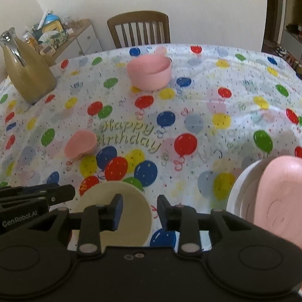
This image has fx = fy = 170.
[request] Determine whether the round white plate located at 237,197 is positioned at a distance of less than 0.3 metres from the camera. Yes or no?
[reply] Yes.
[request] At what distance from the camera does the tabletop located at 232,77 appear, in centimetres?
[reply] 41.4
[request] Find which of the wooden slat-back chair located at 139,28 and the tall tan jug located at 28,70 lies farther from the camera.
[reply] wooden slat-back chair
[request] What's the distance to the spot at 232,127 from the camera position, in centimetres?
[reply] 32.5
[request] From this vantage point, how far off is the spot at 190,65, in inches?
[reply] 18.1
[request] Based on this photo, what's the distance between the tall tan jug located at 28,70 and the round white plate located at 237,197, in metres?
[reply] 0.641
